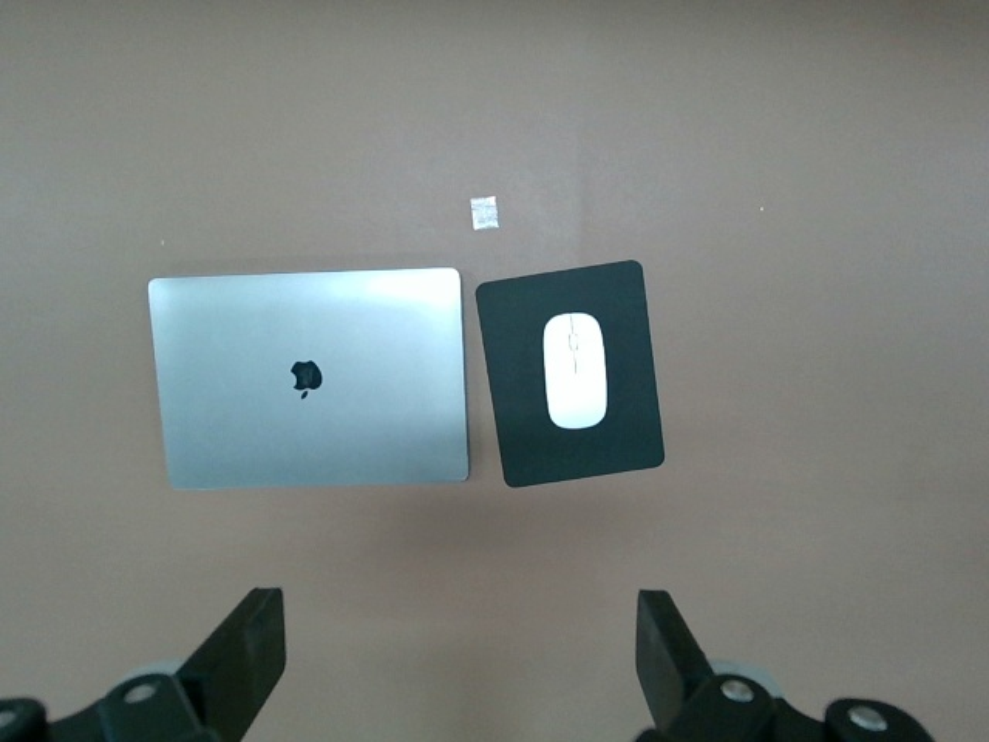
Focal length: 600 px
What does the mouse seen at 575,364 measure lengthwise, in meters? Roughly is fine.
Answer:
0.12
